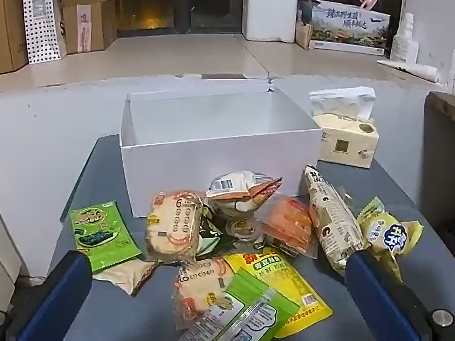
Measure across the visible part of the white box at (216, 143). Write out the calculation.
Real size ≈ 27.7 cm
Opposite edges: (122, 157), (320, 129)
Apparent size = √((320 - 122)² + (157 - 129)²) = 200 px
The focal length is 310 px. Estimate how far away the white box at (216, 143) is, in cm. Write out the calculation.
Distance from the camera = focal length × real size / apparent size = 310 × 27.7 / 200 = 42.9 cm
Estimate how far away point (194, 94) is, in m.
0.569
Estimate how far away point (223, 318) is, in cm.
27.4
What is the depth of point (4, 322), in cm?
6.0
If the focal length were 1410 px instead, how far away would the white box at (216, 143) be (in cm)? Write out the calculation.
Distance from the camera = focal length × real size / apparent size = 1410 × 27.7 / 200 = 195.3 cm
